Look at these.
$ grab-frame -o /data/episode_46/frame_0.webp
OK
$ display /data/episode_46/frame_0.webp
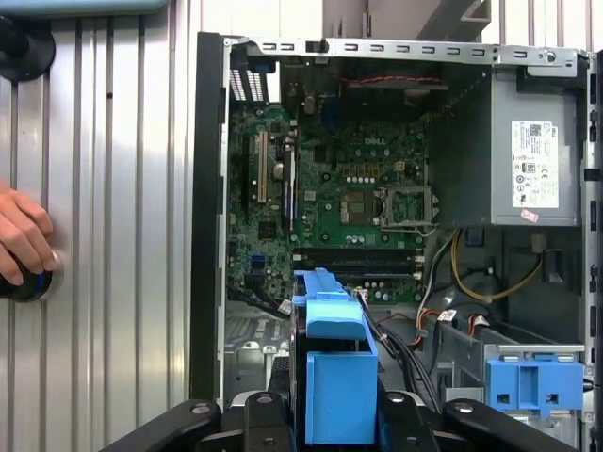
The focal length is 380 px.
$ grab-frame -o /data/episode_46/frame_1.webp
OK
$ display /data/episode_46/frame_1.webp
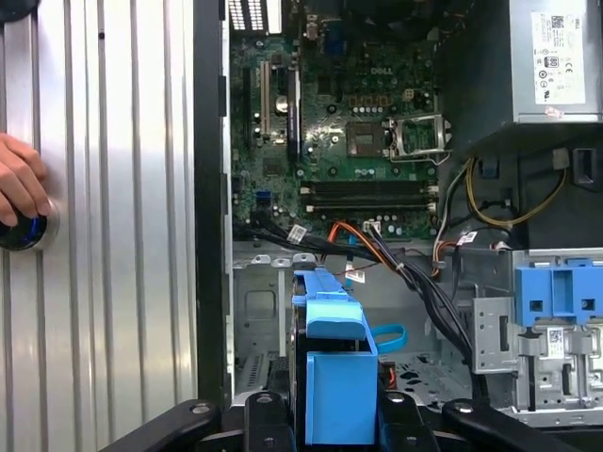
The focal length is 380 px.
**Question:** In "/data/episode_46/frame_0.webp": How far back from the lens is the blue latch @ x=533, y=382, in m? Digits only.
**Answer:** 0.317

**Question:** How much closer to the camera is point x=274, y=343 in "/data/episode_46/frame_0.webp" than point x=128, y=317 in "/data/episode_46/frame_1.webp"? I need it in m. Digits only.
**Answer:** 0.121

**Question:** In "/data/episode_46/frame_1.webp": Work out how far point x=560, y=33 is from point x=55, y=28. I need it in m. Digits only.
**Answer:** 0.545

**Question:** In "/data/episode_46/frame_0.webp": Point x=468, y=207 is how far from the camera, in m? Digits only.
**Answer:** 0.369

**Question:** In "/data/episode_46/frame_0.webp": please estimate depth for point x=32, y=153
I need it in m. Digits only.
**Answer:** 0.474

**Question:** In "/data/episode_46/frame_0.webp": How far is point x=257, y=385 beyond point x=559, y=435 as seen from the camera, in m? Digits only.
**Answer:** 0.148

